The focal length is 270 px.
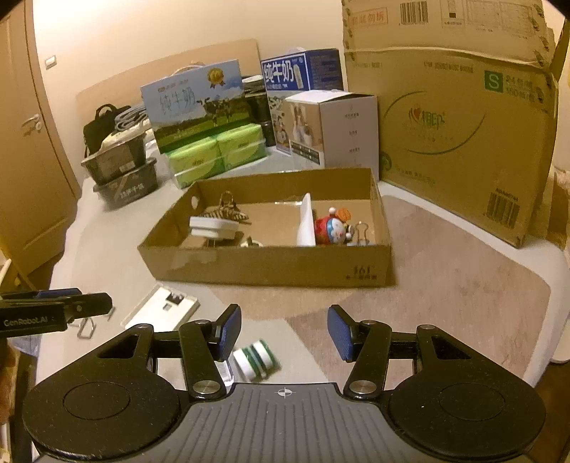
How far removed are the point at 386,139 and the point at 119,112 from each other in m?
1.548

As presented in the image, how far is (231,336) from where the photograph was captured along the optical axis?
10.1cm

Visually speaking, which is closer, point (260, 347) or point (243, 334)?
point (260, 347)

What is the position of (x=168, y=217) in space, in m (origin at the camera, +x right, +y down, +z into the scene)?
(-0.192, -0.049, 0.409)

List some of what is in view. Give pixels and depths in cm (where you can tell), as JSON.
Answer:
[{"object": "shallow cardboard box", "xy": [271, 265], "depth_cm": 30.9}, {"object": "binder clip", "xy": [361, 235], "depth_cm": 38.7}, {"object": "flat white card", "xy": [160, 311], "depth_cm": 32.5}, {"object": "brown mat", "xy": [445, 277], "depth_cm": 29.6}, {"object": "door", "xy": [25, 149]}]

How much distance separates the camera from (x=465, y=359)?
2.48 inches

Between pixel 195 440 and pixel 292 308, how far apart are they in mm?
269

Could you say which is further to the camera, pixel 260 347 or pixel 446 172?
pixel 446 172

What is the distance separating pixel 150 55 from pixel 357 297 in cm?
186.6

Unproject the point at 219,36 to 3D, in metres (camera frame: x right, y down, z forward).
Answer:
(-0.460, -1.465, 1.389)

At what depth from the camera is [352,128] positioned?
16.79 inches

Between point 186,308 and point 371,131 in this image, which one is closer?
point 186,308

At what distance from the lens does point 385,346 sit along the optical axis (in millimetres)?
76

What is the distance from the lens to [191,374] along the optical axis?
0.062 m

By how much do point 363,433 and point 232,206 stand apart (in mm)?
467

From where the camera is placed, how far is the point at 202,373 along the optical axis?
6.2 cm

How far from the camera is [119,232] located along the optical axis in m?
0.526

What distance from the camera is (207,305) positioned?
1.067 ft
